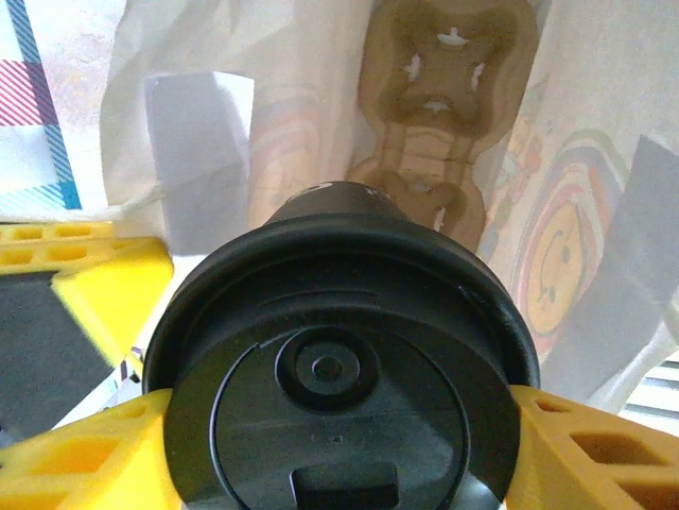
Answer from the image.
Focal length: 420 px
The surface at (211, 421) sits 0.077 metres from the camera.
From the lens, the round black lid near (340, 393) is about 0.078 metres away.
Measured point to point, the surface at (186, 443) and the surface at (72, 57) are 0.629 metres apart.
